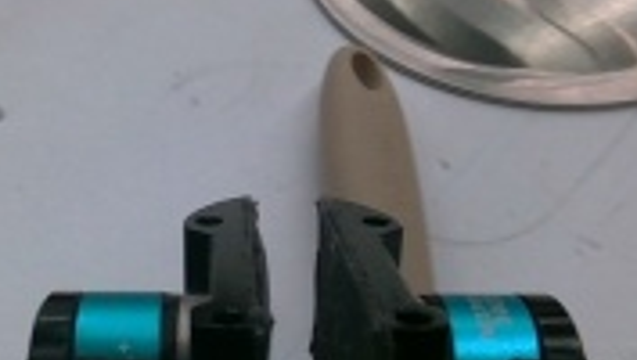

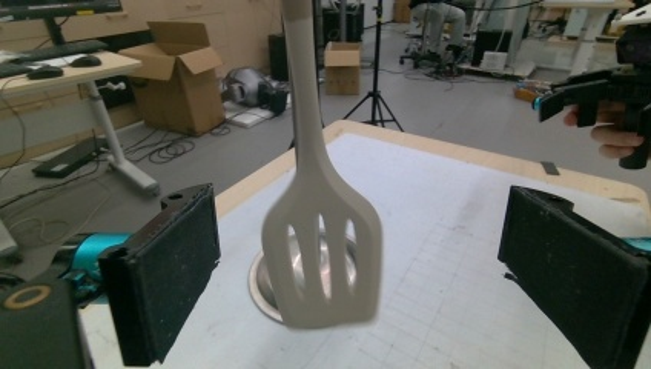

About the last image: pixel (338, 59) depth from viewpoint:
272 cm
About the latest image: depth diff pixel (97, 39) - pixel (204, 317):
169 cm
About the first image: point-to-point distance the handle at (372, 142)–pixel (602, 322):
7 cm
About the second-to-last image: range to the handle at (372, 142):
19 cm
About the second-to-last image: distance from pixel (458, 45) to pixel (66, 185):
12 cm
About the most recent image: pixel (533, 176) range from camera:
59 cm
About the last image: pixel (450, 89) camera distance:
299 cm
